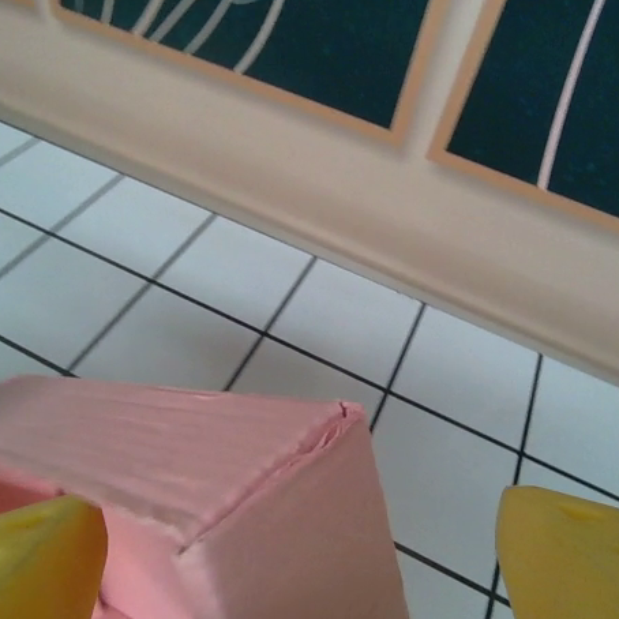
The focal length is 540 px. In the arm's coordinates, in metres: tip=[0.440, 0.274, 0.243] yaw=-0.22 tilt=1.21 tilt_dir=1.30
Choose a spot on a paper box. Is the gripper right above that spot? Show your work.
Paper box: pixel (240, 502)
Spot straight below the gripper: (299, 519)
Offset right in the picture ≈ -0.011 m
Offset up in the picture ≈ -0.005 m (measured in the arm's xy plane; from this camera angle, the point appears above the landing spot)
Picture right, in the arm's axes = (cos(yaw), sin(yaw)) = (cos(-0.22), sin(-0.22)) = (0.976, -0.218)
Picture up, in the arm's axes = (-sin(yaw), cos(yaw)) = (0.218, 0.976)
Move = offset right × picture right + offset up × picture up = -0.011 × (0.976, -0.218) + (-0.005) × (0.218, 0.976) = (-0.012, -0.002) m
Goal = tip + move = (0.440, 0.274) + (-0.012, -0.002) = (0.428, 0.272) m
Distance to move = √((-0.012)² + (-0.002)²) = 0.012 m
Lined up (within 0.02 m)? 0.012 < 0.02, so yes
